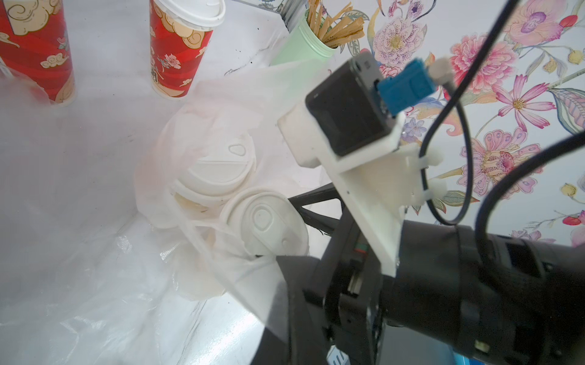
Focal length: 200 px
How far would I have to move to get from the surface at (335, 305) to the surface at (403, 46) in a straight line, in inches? About 25.1 in
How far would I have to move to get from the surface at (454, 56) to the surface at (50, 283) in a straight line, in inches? About 30.7 in
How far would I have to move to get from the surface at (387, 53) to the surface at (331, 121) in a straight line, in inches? About 24.3 in
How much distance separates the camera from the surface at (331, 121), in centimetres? About 8.2 cm
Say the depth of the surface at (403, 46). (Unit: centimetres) About 53.3 cm
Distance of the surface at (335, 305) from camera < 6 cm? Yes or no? No
